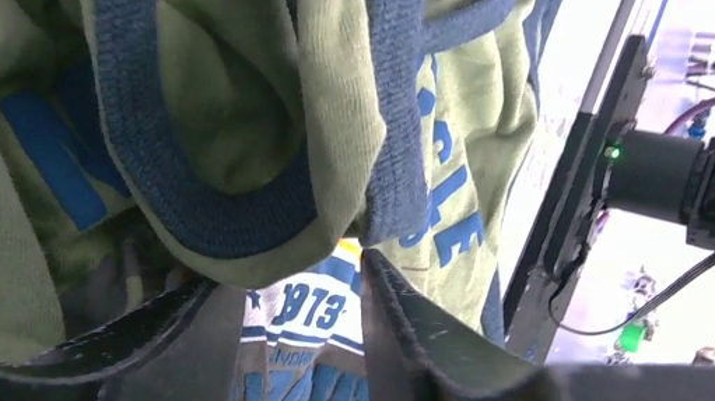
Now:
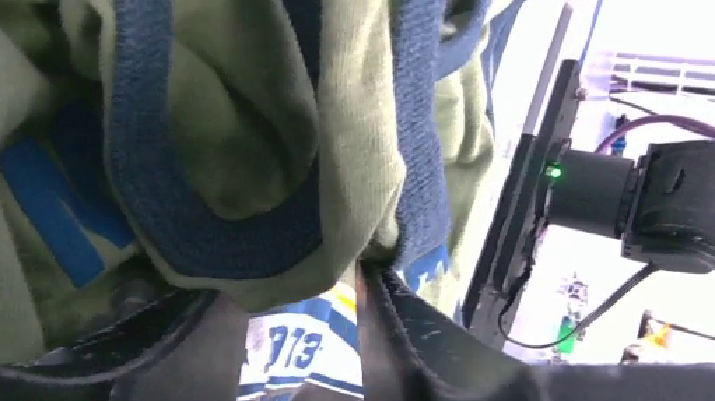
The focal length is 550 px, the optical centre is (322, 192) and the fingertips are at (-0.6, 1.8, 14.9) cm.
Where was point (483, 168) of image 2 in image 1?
[523, 139]
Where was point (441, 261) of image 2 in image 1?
[475, 233]
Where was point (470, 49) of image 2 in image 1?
[505, 12]
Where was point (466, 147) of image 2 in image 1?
[505, 117]
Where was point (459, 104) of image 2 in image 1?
[497, 70]
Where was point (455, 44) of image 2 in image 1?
[485, 5]
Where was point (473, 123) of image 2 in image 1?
[513, 92]
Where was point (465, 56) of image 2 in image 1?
[497, 19]
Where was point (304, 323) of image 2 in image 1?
[326, 284]
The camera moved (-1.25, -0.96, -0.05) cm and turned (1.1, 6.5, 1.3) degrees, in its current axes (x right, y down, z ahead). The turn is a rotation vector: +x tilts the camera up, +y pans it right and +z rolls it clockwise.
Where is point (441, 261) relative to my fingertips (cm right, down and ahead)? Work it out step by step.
Match in image 1: (475, 233)
Lens distortion: small
Without the rotation = (475, 233) rotated by (-1.1, -6.5, -1.3) degrees = (411, 240)
Shift in x = 411 - 441 = -30 px
Pixels from centre = 411 - 322 = 89 px
Depth = (focal length · move right - pixels from centre · move ahead) / shift = (550 · (-1.25) - 89 · (-0.05)) / (-30) = (-687.5 - (-4.45)) / (-30) = -683.05 / (-30) = 22.8 cm
Right of the camera = (x - centre x) · depth / focal length = (441 - 322) · 22.8 / 550 = 4.9 cm
Down from the camera = (y - centre y) · depth / focal length = (261 - 192) · 22.8 / 550 = 2.9 cm
From the fingertips = (right, down, depth) - fingertips = (4.9, 2.9, 22.8) - (-0.6, 1.8, 14.9) = (5.5, 1.1, 7.9) cm
Would the fingertips close on that exact spot? no
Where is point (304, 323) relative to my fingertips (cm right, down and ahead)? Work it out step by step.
Match in image 1: (326, 284)
Lens distortion: small
Without the rotation = (326, 284) rotated by (-1.1, -6.5, -1.3) degrees = (266, 296)
Shift in x = 266 - 304 = -38 px
Pixels from centre = 266 - 322 = -56 px
Depth = (focal length · move right - pixels from centre · move ahead) / shift = (550 · (-1.25) - (-56) · (-0.05)) / (-38) = (-687.5 - 2.8) / (-38) = -690.3 / (-38) = 18.2 cm
Right of the camera = (x - centre x) · depth / focal length = (304 - 322) · 18.2 / 550 = -0.6 cm
Down from the camera = (y - centre y) · depth / focal length = (323 - 192) · 18.2 / 550 = 4.3 cm
From the fingertips = (right, down, depth) - fingertips = (-0.6, 4.3, 18.2) - (-0.6, 1.8, 14.9) = (0.0, 2.5, 3.3) cm
Would the fingertips close on that exact spot? no
